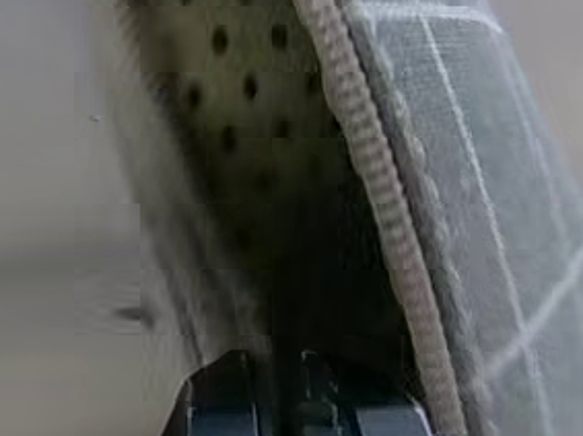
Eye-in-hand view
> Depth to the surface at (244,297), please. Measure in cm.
Around 10.0 cm.
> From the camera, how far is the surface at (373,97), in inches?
Around 3.0 in.
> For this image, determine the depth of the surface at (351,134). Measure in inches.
Around 3.1 in.
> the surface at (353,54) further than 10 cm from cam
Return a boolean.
False
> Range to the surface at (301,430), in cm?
Around 7.4 cm.
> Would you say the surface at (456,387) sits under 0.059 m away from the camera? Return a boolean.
False
